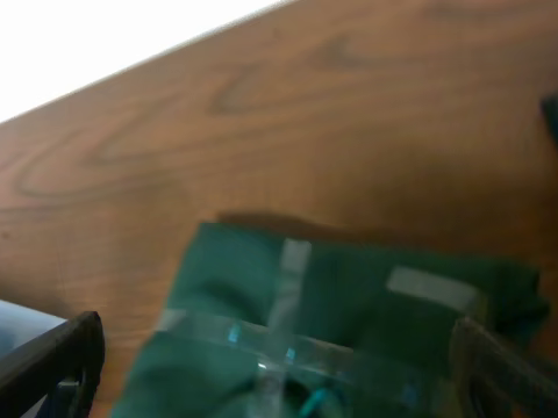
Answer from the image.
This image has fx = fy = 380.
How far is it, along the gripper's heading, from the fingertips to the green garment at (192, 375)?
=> 5 centimetres.
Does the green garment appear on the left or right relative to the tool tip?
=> Left.
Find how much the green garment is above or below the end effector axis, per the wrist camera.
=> Down 6 centimetres.
